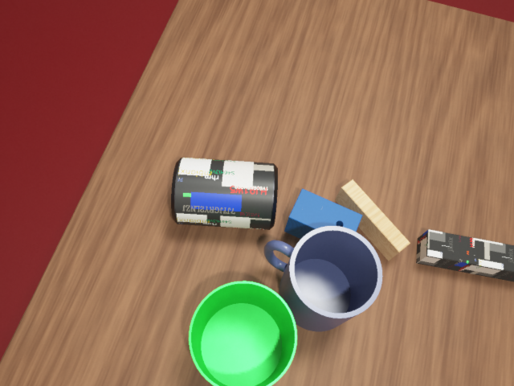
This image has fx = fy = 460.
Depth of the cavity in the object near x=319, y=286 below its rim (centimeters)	10 cm
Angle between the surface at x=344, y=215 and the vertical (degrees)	90 deg
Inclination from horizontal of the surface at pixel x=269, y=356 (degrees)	0 deg
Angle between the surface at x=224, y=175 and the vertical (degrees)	82 deg
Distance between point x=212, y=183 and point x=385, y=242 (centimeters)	20 cm
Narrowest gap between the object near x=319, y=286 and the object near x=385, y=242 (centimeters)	5 cm
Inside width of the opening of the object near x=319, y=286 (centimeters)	8 cm
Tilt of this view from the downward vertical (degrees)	23 deg
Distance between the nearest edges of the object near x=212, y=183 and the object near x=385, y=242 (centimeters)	7 cm
